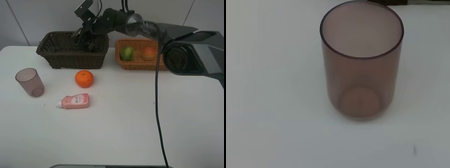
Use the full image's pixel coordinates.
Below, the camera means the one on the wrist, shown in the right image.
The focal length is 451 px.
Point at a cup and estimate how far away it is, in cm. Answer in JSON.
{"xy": [361, 59], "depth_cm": 35.7}
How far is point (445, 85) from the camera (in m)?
0.471
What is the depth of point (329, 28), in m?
0.393
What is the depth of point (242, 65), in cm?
48.2
